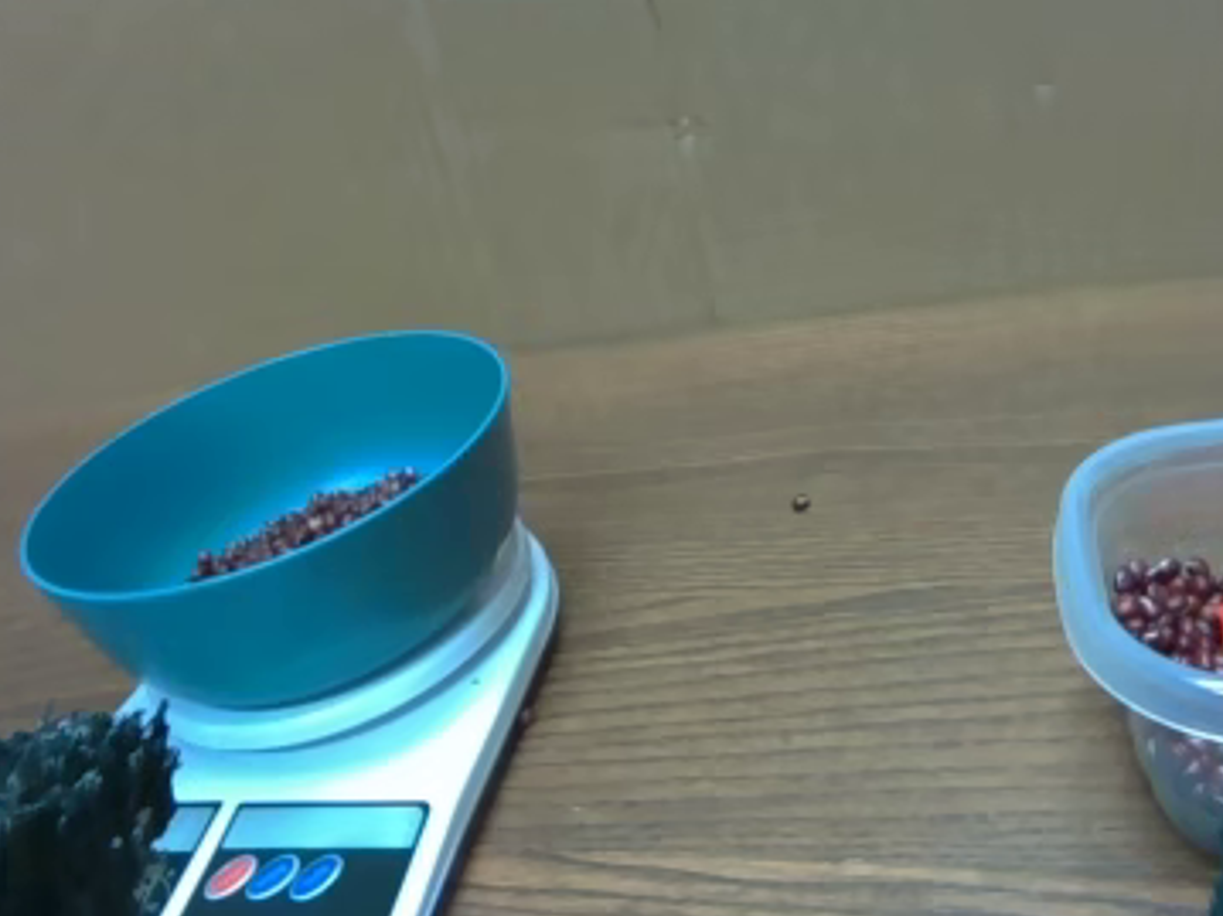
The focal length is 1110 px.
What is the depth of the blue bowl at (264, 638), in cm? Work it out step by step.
Physical span: about 13.8 cm
Opposite edges: (86, 631), (510, 420)
Span in pixels = sqrt((510 - 86)^2 + (631 - 420)^2) = 474 px
Depth = focal length * physical span / span in pixels = 1110 * 13.8 / 474 = 32.3 cm
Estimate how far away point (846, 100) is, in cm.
58.3
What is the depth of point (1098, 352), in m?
0.530
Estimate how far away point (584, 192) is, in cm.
63.8
